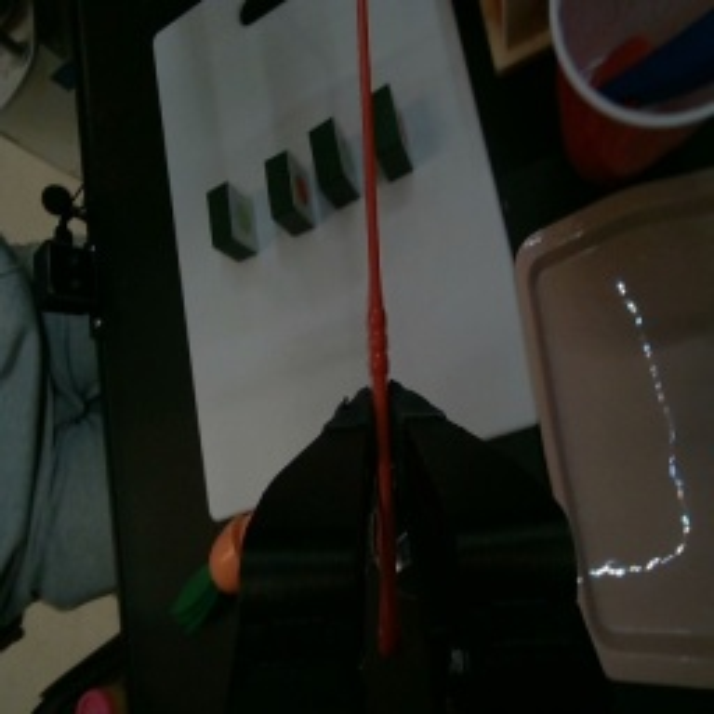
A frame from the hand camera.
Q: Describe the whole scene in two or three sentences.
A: A black gripper holds a thin red stick-like object over a dark table. Beneath it is a white cutting board with a row of four small dark green blocks, and to the right are a beige tray and a red cup-like container with a blue item inside. At the left edge, part of a person in blue jeans is visible, and an orange object with a green part lies near the gripper.
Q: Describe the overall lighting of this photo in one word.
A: Dim
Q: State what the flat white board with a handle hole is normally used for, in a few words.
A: Cutting and chopping food
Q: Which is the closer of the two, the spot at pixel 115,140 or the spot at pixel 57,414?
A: spot at pixel 115,140
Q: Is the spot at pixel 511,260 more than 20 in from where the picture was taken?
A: No.
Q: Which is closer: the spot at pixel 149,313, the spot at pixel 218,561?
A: spot at pixel 218,561
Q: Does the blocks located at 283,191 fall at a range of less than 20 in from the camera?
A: Yes.
